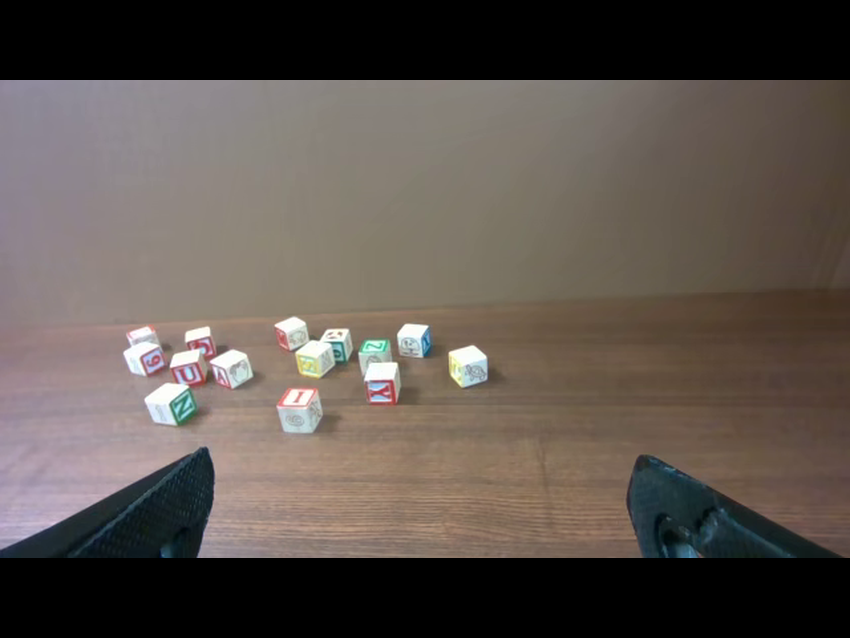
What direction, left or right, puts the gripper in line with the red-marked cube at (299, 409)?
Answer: To line up with the red-marked cube at (299, 409), the gripper must shift left.
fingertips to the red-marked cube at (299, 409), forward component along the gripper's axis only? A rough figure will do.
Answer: The forward distance from the fingertips along the gripper's pointing direction to the red-marked cube at (299, 409) is 0.25 m.
